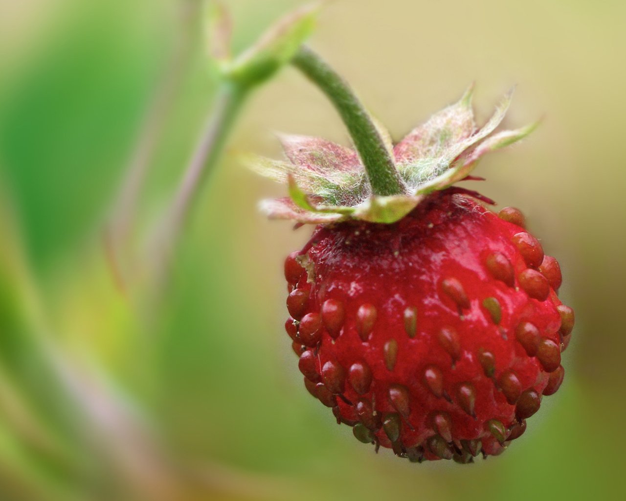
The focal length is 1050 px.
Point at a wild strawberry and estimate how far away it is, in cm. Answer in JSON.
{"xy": [420, 294], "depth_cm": 4.3}
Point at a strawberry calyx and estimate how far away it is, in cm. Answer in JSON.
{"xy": [413, 161], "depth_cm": 4.6}
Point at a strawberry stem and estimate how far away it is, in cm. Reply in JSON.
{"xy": [354, 123], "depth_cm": 4.3}
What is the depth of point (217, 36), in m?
0.05
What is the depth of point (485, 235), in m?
0.04
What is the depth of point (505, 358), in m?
0.04
